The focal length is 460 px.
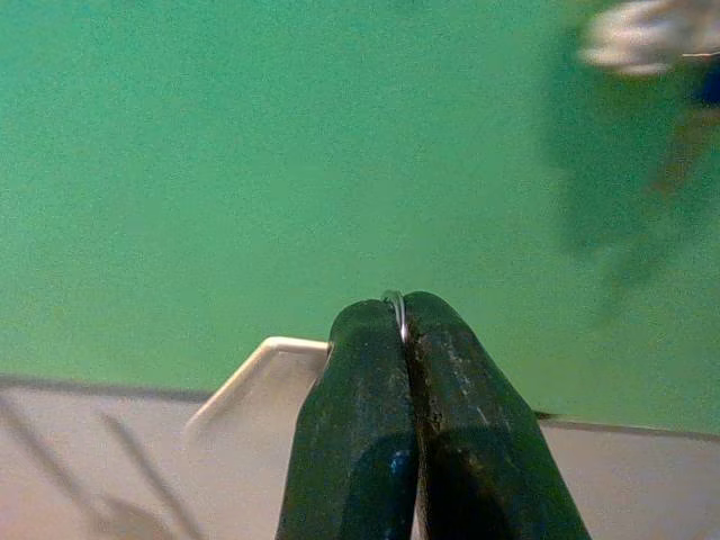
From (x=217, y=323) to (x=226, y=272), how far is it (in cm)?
4.3

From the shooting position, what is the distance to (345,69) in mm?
168

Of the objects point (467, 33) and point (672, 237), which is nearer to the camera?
point (467, 33)

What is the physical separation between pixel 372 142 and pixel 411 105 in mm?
21

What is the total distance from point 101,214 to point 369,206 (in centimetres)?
13.6

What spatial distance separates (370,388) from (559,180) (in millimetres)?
156

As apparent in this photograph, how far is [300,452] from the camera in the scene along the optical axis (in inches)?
2.39

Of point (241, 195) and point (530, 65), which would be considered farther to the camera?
point (241, 195)

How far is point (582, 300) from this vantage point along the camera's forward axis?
0.741 feet

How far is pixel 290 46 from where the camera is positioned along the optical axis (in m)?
0.17

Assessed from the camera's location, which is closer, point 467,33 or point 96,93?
point 467,33

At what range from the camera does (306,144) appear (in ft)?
0.62

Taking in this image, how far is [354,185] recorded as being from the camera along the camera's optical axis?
0.20m

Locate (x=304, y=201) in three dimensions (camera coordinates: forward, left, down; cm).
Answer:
(20.8, 2.6, -3.0)

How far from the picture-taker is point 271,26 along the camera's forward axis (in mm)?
162

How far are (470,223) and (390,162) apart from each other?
0.05 m

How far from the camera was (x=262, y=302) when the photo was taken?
253 mm

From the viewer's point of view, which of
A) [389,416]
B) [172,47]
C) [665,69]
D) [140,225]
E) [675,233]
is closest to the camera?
[389,416]

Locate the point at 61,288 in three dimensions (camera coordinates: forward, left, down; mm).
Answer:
(269, 178, 13)

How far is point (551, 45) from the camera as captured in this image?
0.15m

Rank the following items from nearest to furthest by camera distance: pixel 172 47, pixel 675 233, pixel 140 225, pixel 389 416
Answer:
pixel 389 416 → pixel 172 47 → pixel 675 233 → pixel 140 225

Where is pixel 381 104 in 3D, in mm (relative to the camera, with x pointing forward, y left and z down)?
(175, -8, -63)

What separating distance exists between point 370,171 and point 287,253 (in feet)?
0.21
